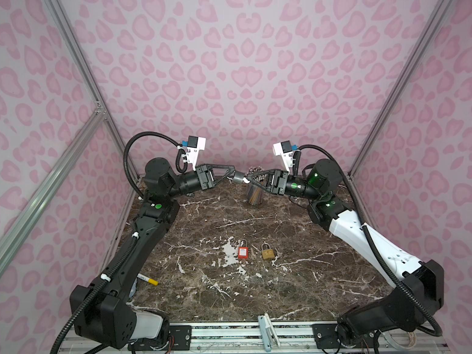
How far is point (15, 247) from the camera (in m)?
0.553
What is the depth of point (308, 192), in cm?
60.1
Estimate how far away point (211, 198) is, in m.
1.134
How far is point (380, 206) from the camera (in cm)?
106.0
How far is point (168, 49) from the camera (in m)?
0.818
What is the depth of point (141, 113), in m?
0.994
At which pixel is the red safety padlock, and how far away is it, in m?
(243, 252), 0.926 m
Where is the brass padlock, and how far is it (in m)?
(268, 253), 0.929 m
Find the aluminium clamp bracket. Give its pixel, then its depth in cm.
(269, 338), 72.7 cm
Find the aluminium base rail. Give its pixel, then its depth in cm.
(236, 342), 74.4 cm
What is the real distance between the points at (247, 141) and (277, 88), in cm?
27.2
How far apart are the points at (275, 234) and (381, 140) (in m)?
0.650
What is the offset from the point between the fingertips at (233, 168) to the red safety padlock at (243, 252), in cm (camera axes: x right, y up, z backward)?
4.2, -31.0, -30.1
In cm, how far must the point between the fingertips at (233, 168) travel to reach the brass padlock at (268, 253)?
45.9
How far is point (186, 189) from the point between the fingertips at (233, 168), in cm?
14.1
